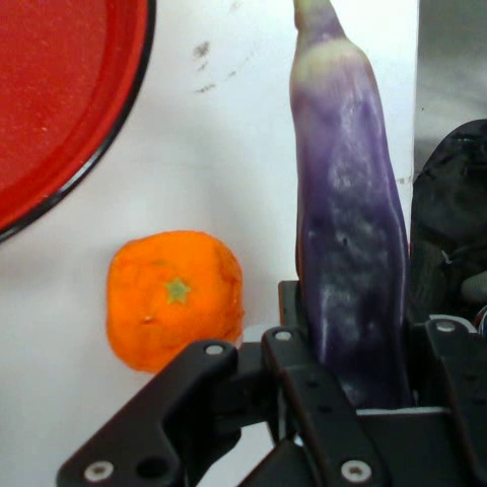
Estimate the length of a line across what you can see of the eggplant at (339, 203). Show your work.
True span ≈ 2.8 cm
Opposite edges: (297, 205), (398, 201)
Apparent span = √((398 − 297)² + (205 − 201)²) = 101 px
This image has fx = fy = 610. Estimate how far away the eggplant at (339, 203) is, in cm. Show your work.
Distance = focal length × true span ÷ apparent span = 610 × 2.8 ÷ 101 = 16.9 cm
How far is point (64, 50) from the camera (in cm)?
28.3
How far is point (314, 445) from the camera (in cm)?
10.0
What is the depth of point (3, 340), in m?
0.26
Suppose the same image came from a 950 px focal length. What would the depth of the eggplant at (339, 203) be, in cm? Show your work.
Distance = focal length × true span ÷ apparent span = 950 × 2.8 ÷ 101 = 26.3 cm
